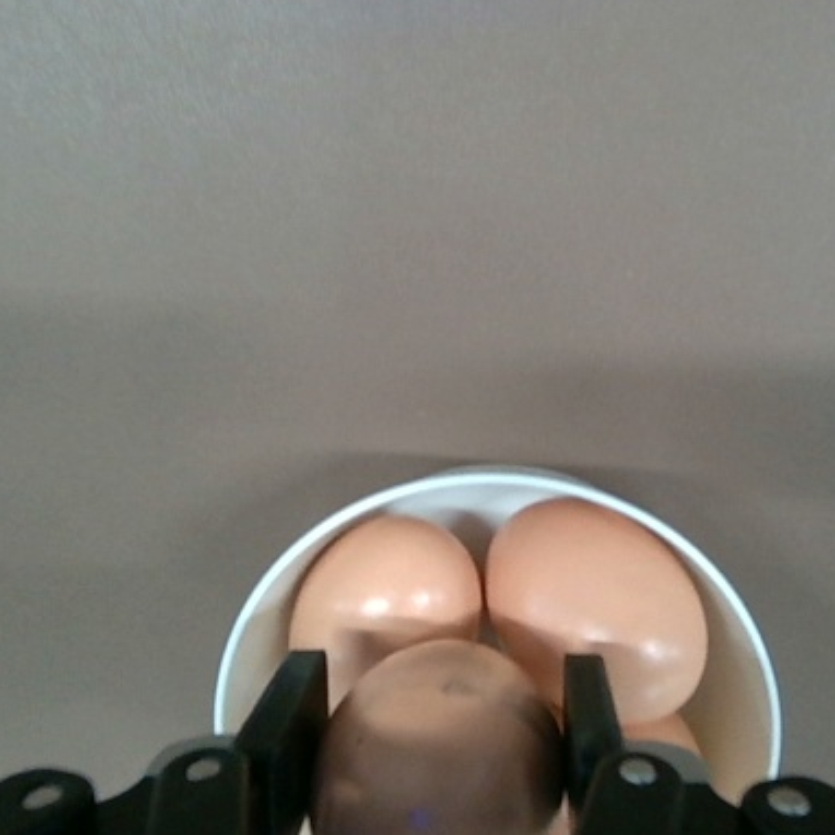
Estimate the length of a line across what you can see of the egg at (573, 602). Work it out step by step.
Actual span ≈ 4.5 cm
Edges: (485, 579), (707, 639)
Apparent span = sqrt((707 - 485)^2 + (639 - 579)^2) = 230 px
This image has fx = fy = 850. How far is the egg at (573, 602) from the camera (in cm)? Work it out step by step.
Distance = focal length * actual span / apparent span = 850 * 4.5 / 230 = 16.6 cm
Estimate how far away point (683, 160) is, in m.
0.195
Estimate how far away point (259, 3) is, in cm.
19.0
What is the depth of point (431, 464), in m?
0.210
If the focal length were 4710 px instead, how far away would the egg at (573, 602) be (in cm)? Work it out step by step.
Distance = focal length * actual span / apparent span = 4710 * 4.5 / 230 = 92.2 cm
